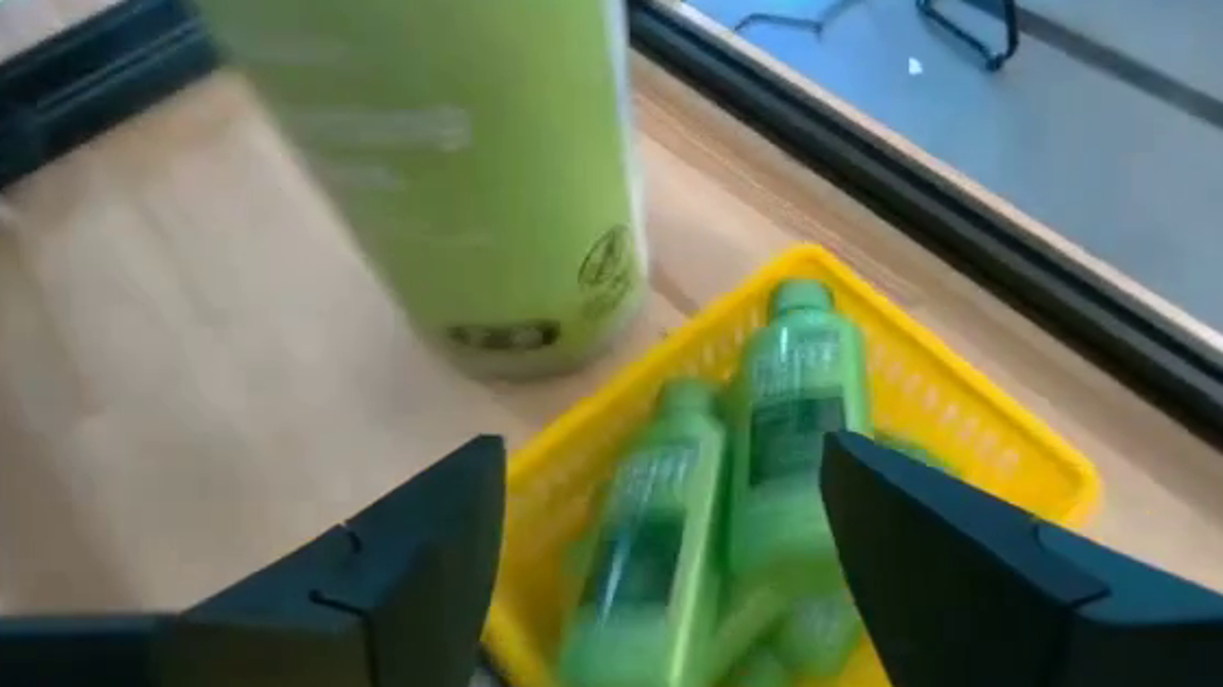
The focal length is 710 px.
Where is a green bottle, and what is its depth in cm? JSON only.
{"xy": [635, 644], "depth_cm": 16.7}
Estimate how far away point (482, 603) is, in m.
0.093
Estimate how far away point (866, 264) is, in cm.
29.7
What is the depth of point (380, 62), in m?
0.148
